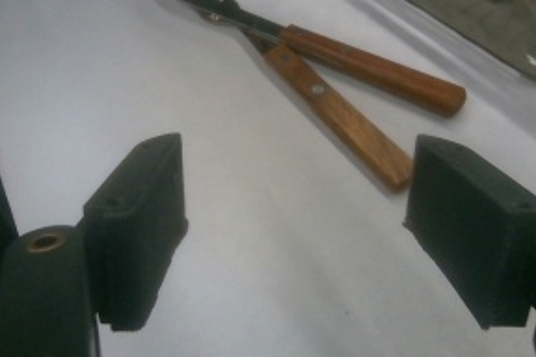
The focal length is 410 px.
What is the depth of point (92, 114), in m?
0.225
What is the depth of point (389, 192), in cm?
17.8
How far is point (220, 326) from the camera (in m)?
0.159
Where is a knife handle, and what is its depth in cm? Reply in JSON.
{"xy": [432, 92], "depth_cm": 18.8}
